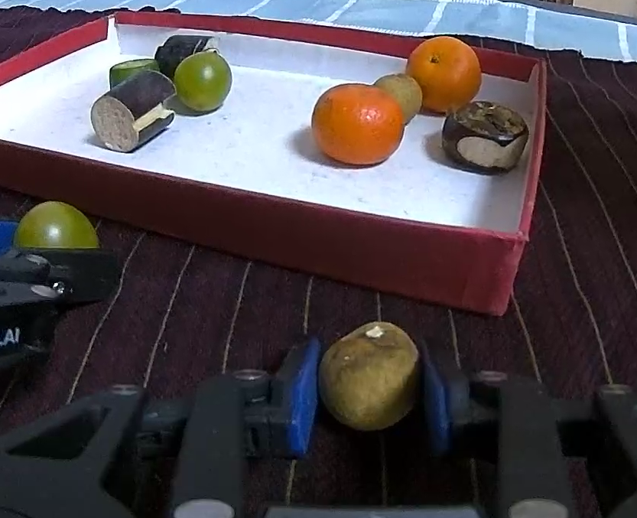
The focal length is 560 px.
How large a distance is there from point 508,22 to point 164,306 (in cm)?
43.1

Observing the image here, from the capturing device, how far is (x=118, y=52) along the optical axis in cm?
40.0

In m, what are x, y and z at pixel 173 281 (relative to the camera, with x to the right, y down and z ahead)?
(-0.053, 0.009, 0.205)

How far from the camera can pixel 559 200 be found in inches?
9.40

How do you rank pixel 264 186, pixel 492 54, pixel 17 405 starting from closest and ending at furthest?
pixel 17 405 → pixel 264 186 → pixel 492 54

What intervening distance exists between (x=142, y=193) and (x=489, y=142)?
0.15 metres

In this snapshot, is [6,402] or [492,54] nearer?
[6,402]

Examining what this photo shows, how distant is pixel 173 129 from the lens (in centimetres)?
30.1

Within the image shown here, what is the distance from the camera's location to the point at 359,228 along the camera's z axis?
0.593 feet

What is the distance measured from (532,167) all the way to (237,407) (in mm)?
157

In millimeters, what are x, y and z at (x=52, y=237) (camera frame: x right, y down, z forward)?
(-95, -6, 187)

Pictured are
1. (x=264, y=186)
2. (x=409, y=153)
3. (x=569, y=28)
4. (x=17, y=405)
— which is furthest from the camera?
(x=569, y=28)

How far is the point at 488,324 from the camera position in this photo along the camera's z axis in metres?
0.18

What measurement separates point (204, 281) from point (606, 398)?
5.97 inches

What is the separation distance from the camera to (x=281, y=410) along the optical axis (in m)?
0.10

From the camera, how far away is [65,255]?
6.80 inches

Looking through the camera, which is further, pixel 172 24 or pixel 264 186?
pixel 172 24

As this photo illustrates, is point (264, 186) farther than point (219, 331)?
Yes

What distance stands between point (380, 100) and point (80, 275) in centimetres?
14.9

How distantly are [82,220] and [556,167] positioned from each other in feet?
0.71

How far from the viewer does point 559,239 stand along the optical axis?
0.22 meters

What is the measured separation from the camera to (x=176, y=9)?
511 mm

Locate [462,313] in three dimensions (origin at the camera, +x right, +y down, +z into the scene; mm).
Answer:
(48, 19, 188)
